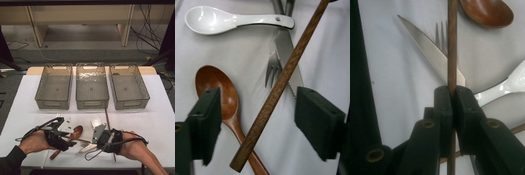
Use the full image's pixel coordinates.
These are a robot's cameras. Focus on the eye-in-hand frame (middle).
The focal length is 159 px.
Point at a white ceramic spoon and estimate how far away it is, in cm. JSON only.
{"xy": [215, 19], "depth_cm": 20.1}
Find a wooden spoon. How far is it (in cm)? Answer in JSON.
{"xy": [213, 76], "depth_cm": 17.7}
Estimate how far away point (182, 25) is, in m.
0.220
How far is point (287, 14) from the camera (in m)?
0.202
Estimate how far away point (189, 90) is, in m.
0.192
